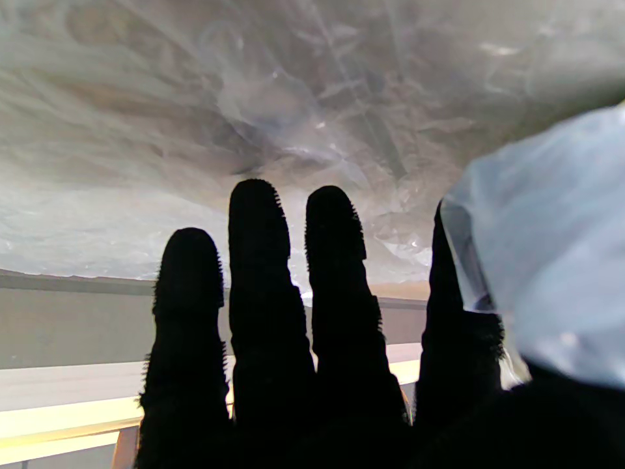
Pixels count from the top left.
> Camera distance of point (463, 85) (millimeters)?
roughly 89 millimeters
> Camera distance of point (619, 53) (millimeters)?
roughly 76 millimeters
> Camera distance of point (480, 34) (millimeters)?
roughly 74 millimeters
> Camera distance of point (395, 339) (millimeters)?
roughly 669 millimeters
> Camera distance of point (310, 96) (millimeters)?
roughly 94 millimeters
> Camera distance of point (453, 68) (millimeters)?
roughly 84 millimeters
